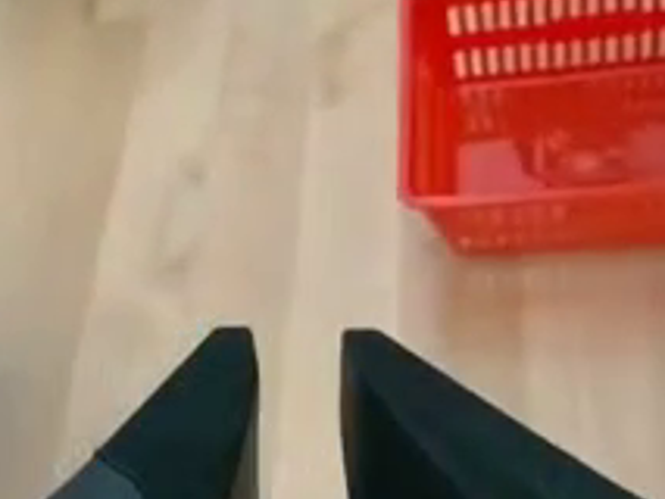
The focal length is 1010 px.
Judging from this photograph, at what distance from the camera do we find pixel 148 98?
0.504 metres

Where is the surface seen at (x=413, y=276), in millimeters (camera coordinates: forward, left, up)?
(421, -31, -10)

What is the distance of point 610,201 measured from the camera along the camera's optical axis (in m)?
0.368

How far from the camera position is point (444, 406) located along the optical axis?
8.7 centimetres

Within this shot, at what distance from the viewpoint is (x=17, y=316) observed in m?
0.451

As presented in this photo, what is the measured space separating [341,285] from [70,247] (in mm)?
133

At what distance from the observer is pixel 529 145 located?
43.9 cm

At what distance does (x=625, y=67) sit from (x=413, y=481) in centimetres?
39.6

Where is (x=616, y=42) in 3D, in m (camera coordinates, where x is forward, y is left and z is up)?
(0.438, -0.117, 0.088)

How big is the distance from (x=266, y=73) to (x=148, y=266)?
0.383 feet

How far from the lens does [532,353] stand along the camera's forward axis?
0.394 meters

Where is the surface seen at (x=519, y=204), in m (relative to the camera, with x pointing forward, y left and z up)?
(0.371, -0.065, 0.017)

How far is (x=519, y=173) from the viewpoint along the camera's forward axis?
1.423 feet

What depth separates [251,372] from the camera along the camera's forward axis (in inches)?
3.75

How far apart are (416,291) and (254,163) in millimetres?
104

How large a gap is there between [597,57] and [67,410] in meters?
0.271

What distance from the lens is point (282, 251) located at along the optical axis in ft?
1.447
